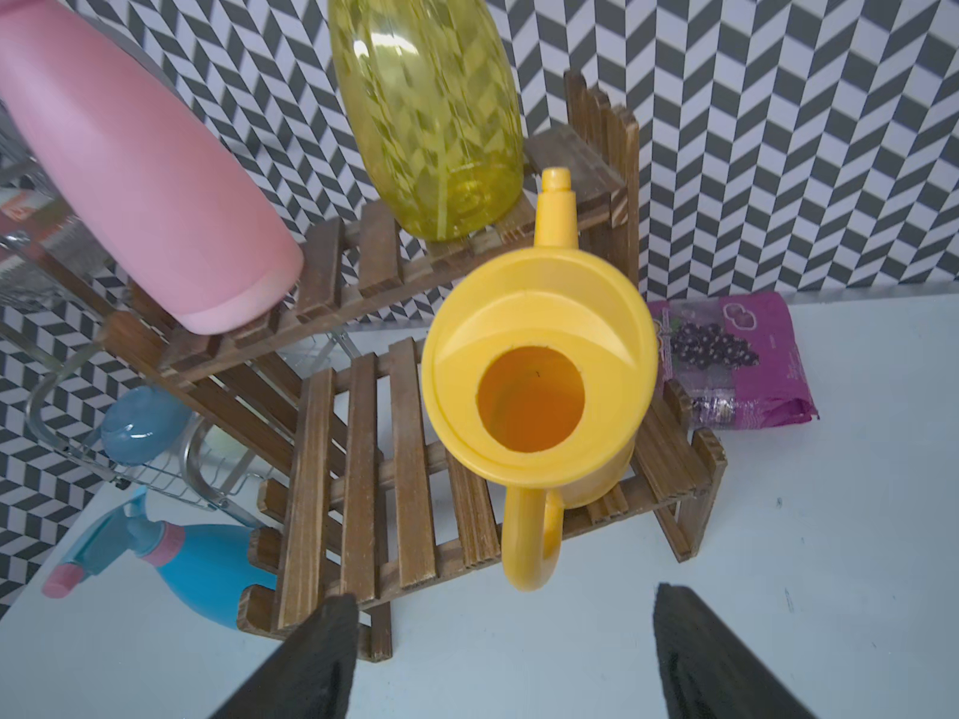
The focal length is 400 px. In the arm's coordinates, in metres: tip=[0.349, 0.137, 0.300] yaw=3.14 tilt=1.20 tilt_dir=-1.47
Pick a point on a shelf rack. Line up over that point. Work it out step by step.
Shelf rack: pixel (356, 472)
Spot straight below the gripper: (577, 706)
Gap right in the image ≈ -0.132 m
Gap up in the image ≈ 0.122 m
Image right, in the arm's axes = (cos(yaw), sin(yaw)) = (cos(3.14), sin(3.14)) = (-1.000, 0.002)
Image up, in the arm's axes = (-sin(yaw), cos(yaw)) = (-0.002, -1.000)
Move = gap right · image right + gap up · image up = -0.132 · (-1.000, 0.002) + 0.122 · (-0.002, -1.000) = (0.132, -0.122) m
Target = tip + move = (0.349, 0.137) + (0.132, -0.122) = (0.481, 0.015) m
Length of the move = √(0.132² + (-0.122)²) = 0.180 m
Lined up before the move (within 0.02 m)? 0.180 ≥ 0.02, so no
